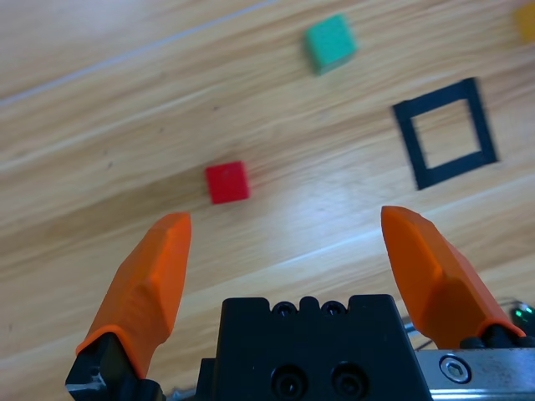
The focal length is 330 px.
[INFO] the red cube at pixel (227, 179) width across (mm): 41
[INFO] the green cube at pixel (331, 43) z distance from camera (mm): 328
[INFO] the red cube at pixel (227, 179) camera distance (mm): 340
